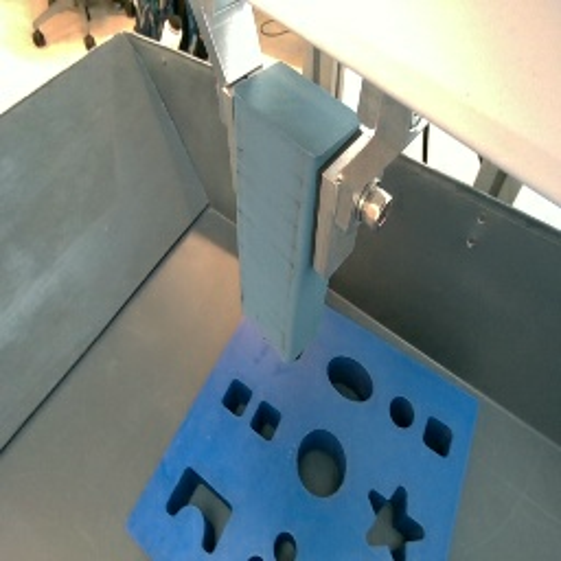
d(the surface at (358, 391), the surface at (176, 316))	8.9 in.
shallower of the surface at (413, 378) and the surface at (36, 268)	The surface at (413, 378).
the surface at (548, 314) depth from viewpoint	11.8 in.
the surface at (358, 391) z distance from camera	14.3 in.
